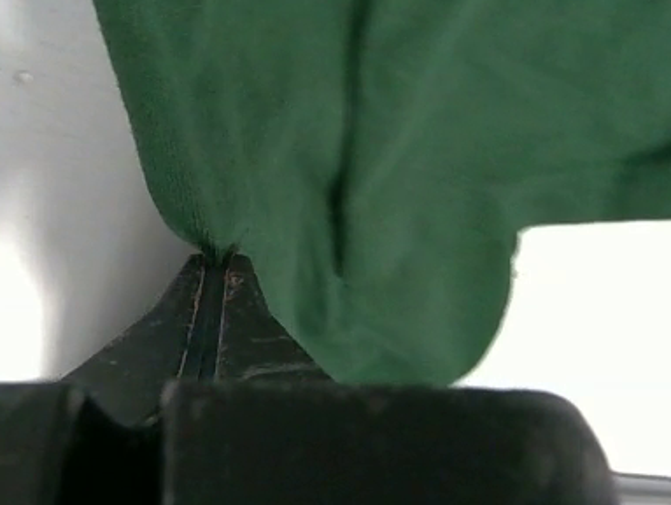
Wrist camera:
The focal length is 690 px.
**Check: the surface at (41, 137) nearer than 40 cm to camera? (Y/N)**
Y

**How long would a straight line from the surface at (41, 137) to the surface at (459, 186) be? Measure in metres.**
Around 0.140 m

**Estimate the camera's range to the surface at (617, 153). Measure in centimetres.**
Around 26.4 cm

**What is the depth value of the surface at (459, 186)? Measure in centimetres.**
Around 24.5 cm

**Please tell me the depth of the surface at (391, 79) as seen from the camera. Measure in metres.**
Around 0.194 m

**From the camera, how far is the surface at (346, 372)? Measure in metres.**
Around 0.280 m

